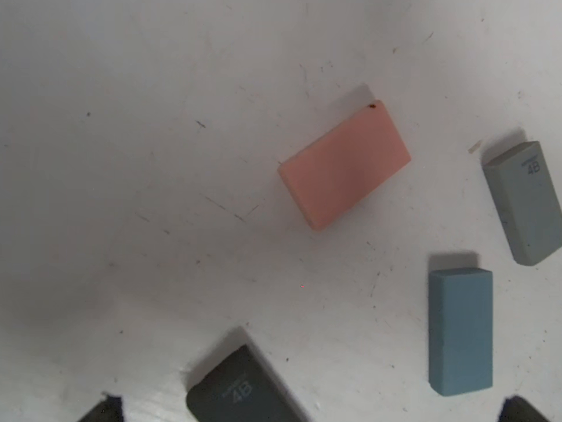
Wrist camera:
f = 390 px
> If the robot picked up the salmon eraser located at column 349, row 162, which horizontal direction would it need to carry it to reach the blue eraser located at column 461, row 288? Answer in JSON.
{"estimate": "right"}
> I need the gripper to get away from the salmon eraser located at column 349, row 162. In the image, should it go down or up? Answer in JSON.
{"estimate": "down"}
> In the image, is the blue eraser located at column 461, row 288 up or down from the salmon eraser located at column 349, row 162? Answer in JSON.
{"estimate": "down"}
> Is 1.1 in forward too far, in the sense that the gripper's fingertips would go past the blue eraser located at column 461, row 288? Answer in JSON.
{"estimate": false}
